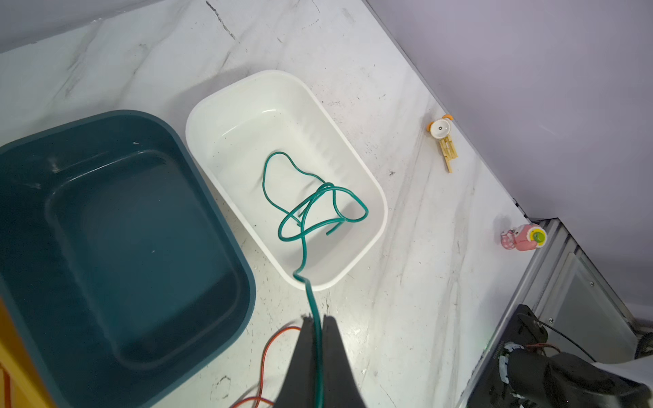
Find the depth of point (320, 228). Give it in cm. Approximately 33.0cm.
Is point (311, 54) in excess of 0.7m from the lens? No.
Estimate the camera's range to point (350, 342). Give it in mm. Approximately 312mm.
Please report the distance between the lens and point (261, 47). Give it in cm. Approximately 36.8cm.
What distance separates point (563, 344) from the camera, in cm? Approximately 42.2cm.
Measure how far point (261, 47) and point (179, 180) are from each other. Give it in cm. Approximately 23.5cm.
